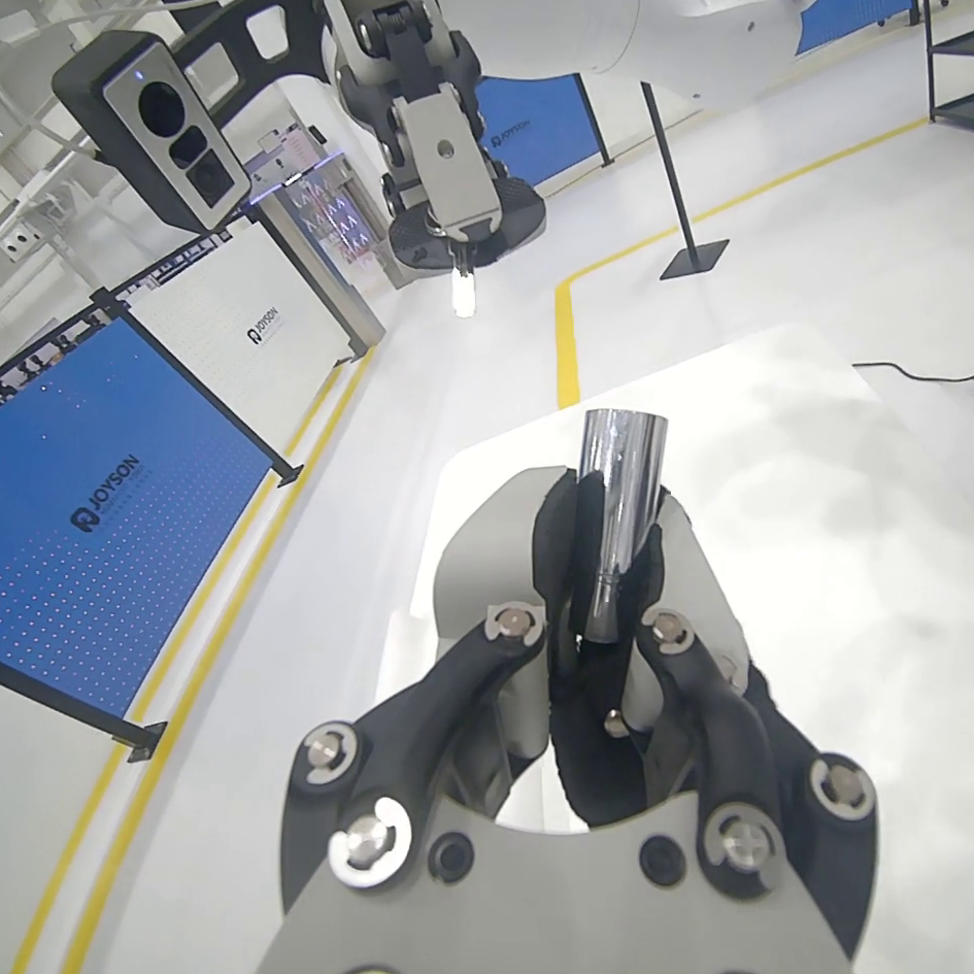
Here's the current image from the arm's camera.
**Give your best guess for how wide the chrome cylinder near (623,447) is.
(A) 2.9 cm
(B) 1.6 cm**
(B)

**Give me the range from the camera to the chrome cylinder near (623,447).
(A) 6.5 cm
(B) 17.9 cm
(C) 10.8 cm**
(C)

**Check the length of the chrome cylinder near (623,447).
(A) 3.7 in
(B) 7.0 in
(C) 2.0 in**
(C)

